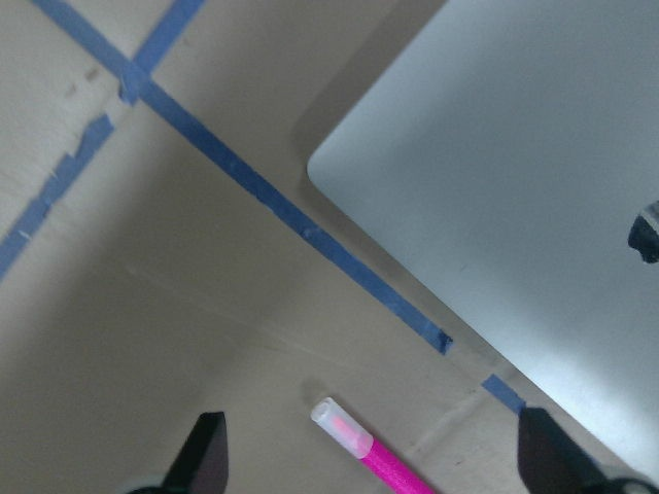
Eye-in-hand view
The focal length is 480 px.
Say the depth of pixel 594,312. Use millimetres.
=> 261
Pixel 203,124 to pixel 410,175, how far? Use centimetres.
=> 10.1
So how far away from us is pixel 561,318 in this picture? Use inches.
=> 10.2
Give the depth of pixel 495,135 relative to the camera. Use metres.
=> 0.228
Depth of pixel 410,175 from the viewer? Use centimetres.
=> 23.0
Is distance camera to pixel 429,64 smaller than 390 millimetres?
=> yes
